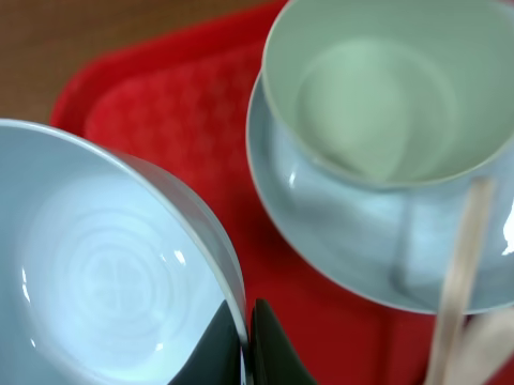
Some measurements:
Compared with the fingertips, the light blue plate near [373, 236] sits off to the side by 66 millimetres right.
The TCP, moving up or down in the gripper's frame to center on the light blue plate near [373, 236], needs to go 29 millimetres down.
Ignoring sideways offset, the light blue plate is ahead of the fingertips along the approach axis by 84 millimetres.
